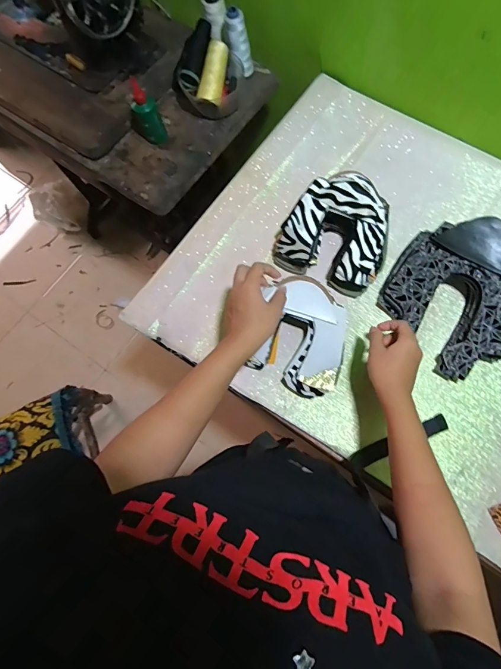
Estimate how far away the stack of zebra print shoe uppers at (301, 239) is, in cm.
61.0
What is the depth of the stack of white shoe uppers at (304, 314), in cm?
56.8
